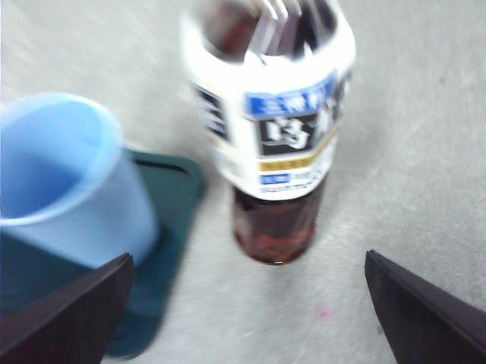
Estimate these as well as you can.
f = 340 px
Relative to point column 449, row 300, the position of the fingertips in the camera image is higher.
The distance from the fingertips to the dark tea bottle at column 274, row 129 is 4.9cm.
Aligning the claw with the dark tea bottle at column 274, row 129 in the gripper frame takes 0.8cm to the right and 4.5cm up.
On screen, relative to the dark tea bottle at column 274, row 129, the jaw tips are lower.
